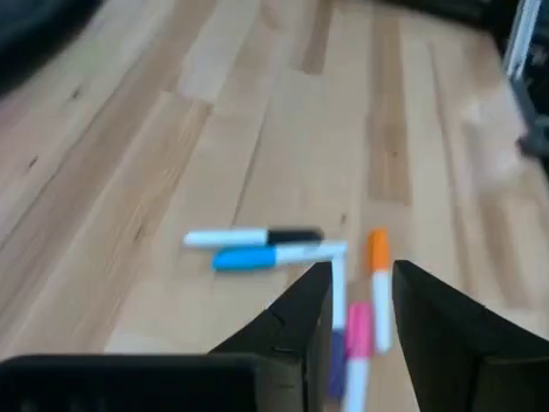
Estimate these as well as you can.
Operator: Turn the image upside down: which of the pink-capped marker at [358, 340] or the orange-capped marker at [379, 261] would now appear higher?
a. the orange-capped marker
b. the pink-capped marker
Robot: b.
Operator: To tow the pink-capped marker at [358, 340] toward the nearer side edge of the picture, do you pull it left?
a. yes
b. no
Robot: b.
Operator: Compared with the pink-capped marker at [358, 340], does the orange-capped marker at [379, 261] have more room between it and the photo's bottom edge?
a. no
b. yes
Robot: b.
